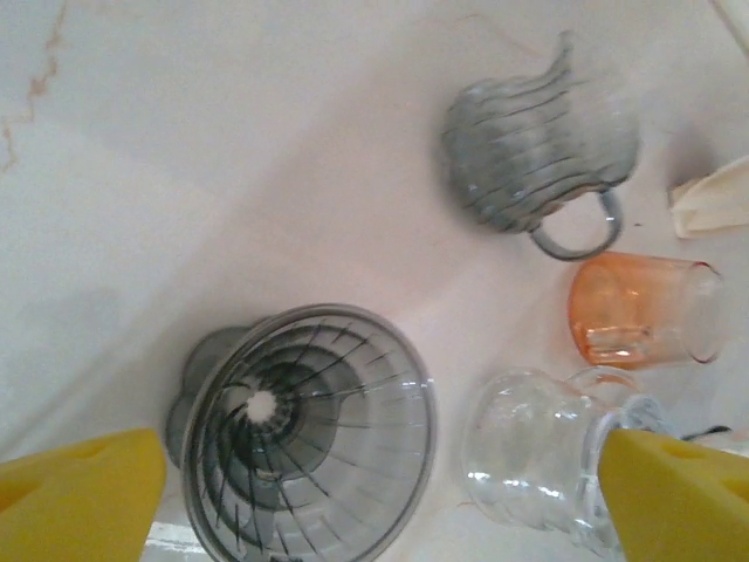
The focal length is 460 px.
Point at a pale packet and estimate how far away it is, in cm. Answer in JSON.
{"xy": [714, 199], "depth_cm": 46.2}
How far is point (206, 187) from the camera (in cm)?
23.4
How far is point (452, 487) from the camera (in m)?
0.31
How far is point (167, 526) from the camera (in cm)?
21.5
